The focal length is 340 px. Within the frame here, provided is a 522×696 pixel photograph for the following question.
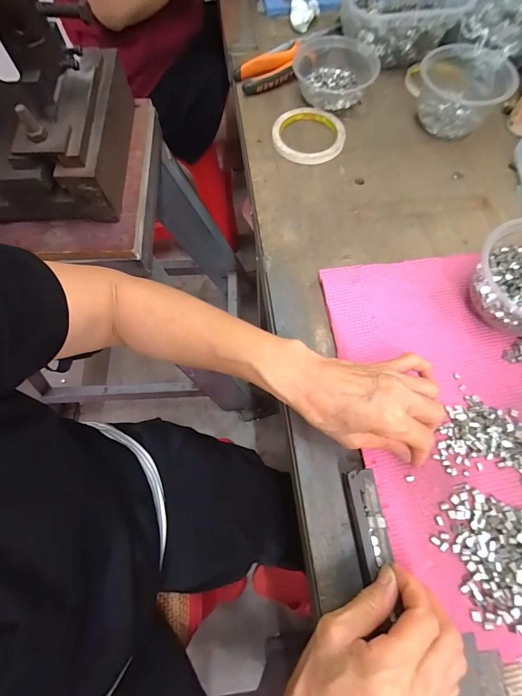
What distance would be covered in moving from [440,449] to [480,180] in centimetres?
35.8

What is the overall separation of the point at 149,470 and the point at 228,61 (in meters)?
0.628

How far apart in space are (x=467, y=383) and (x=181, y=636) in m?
0.508

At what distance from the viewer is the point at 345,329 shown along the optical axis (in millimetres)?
359

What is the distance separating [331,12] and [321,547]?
776 millimetres

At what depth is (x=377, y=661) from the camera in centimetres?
19.8

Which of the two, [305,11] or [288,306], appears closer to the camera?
[288,306]

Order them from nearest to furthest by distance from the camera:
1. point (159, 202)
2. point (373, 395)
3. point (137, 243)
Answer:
point (373, 395), point (137, 243), point (159, 202)

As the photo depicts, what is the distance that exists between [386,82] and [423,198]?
0.236 m

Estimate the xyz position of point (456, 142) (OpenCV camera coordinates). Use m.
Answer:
(0.266, -0.280, 0.469)

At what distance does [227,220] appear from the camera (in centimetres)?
119.3

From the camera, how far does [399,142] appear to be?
476 mm

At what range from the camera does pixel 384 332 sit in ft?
1.173

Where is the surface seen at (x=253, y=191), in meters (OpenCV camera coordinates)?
(-0.010, -0.203, 0.445)

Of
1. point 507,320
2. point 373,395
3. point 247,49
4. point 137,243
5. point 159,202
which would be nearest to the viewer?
point 373,395

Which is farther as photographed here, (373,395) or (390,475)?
(390,475)

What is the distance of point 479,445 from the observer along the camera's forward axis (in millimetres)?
311

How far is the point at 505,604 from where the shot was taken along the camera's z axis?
267mm

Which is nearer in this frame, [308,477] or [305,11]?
[308,477]

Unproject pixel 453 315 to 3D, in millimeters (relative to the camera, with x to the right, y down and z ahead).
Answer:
(204, -34, 364)

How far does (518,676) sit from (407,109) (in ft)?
2.084

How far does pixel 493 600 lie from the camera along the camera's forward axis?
0.268 metres

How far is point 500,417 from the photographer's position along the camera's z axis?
0.318 m
